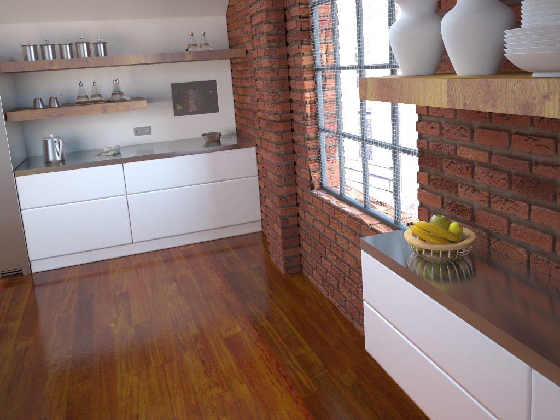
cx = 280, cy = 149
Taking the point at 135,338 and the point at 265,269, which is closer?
the point at 135,338

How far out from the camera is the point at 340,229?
9.40 ft

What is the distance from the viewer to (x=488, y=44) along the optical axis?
127cm

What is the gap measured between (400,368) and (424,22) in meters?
1.18

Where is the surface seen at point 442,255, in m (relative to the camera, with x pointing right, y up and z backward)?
(0.55, -0.36, -1.62)

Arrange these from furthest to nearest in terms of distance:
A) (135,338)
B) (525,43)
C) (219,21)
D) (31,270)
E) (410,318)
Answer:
(219,21) > (31,270) > (135,338) > (410,318) > (525,43)

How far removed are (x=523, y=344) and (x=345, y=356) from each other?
159 centimetres

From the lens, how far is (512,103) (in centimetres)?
106

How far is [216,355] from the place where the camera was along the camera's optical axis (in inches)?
104

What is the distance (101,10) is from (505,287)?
4.12 meters

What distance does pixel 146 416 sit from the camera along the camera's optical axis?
7.25ft

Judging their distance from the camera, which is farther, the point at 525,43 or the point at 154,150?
the point at 154,150

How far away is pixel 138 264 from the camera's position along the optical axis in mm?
3986

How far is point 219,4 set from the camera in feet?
15.4

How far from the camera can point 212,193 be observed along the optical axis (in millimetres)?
4341

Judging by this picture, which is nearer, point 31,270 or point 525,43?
point 525,43

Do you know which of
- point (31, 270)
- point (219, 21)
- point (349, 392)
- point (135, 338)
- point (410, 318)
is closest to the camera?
point (410, 318)

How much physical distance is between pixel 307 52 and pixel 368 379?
6.31 feet

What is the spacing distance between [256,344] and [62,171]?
7.27ft

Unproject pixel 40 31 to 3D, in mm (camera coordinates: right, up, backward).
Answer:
(-2164, 1060, -4341)

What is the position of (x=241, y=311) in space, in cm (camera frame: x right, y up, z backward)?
(-25, -104, -309)

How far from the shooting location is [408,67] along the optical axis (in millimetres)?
1576

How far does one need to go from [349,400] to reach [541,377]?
133 centimetres
